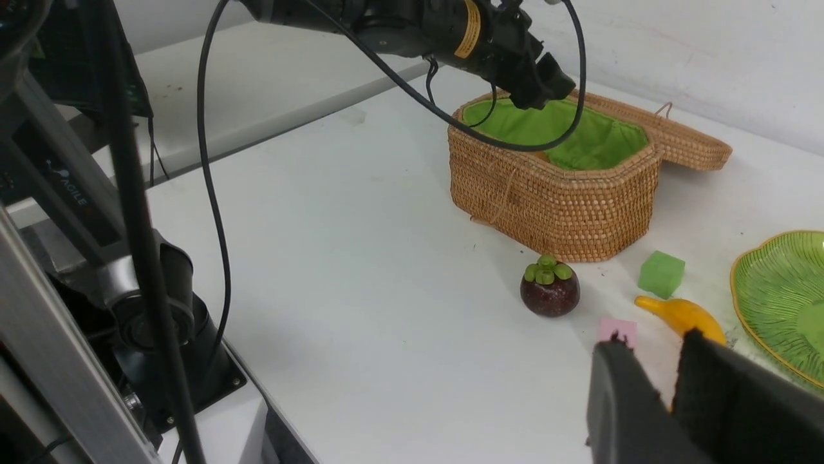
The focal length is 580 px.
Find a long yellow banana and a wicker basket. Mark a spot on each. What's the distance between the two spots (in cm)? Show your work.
Long yellow banana: pixel (685, 316), depth ≈ 60.0 cm
Wicker basket: pixel (576, 213), depth ≈ 65.6 cm
Offset in the image plane ≈ 14.5 cm
Depth offset = 65.6 - 60.0 = 5.6 cm
Total distance = √(offset in the image plane² + depth offset²) = √(14.5² + 5.6²) = 15.5 cm
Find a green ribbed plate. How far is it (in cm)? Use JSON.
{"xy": [776, 276], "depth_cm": 65.1}
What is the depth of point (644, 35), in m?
1.01
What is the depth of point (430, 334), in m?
0.65
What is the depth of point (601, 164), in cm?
76.7
